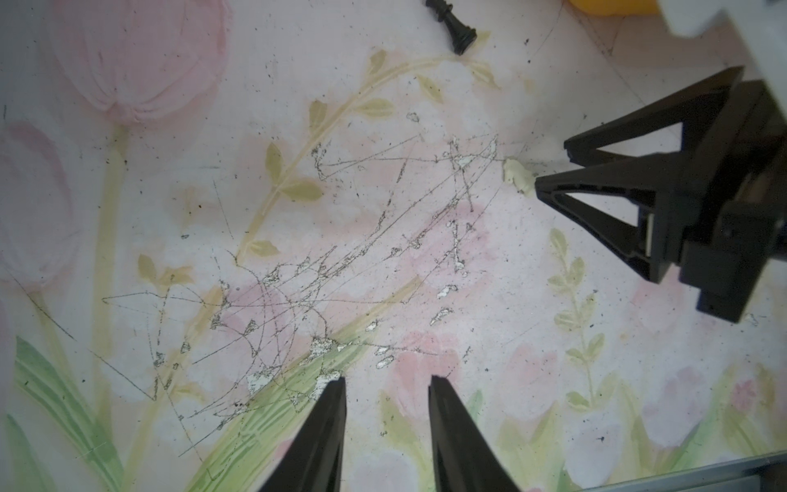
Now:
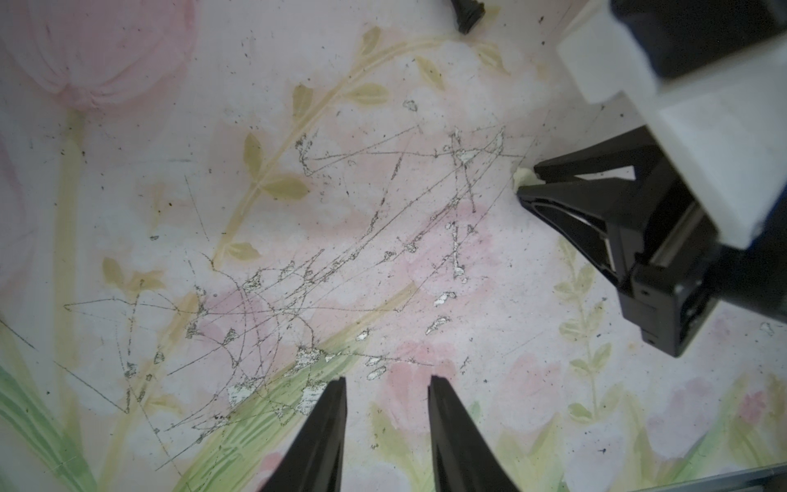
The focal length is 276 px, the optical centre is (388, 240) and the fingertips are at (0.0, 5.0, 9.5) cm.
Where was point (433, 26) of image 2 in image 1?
[431, 48]
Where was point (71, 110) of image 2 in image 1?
[117, 125]
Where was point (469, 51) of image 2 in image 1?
[463, 70]
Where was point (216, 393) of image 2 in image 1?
[237, 381]
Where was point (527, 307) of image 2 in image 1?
[523, 299]
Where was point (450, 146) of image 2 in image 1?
[449, 152]
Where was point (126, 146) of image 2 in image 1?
[162, 155]
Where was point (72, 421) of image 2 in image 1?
[104, 408]
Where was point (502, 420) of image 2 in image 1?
[504, 408]
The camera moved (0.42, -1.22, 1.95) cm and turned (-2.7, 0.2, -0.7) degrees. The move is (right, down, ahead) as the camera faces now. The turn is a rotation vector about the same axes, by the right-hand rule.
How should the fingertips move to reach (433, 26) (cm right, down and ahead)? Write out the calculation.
Same point in image 1: (431, 48)
Lens distortion: small
With the camera's turn undone = (431, 48) rotated by (2.7, -0.2, 0.7) degrees = (434, 29)
Shift in y = 29 − 26 = 3 px, too small to triangulate
Depth ≈ 18.0 cm
Right of the camera ≈ 2.9 cm
Down from the camera ≈ -13.1 cm
Offset = (right, down, depth) − fingertips = (2.9, -13.1, 18.0) − (0.0, 5.0, 9.5) = (2.9, -18.1, 8.5) cm
Would closing now pinch that exact spot? no
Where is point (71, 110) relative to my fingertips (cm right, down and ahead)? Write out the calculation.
Same point in image 1: (117, 125)
Lens distortion: small
With the camera's turn undone = (117, 125) rotated by (2.7, -0.2, 0.7) degrees = (111, 106)
Shift in x = 111 − 71 = 40 px
Pixels from centre = 111 − 388 = -277 px
Depth = (focal length × move right − pixels from centre × move ahead) ÷ shift = (276 × 0.42 − (-277) × 1.95) ÷ 40 = (115.92 − (-540.15)) ÷ 40 = 656.07 ÷ 40 = 16.4 cm
Right of the camera ≈ -18.9 cm
Down from the camera ≈ -7.2 cm
Offset = (right, down, depth) − fingertips = (-18.9, -7.2, 16.4) − (0.0, 5.0, 9.5) = (-18.9, -12.2, 6.9) cm
Would closing now pinch that exact spot? no
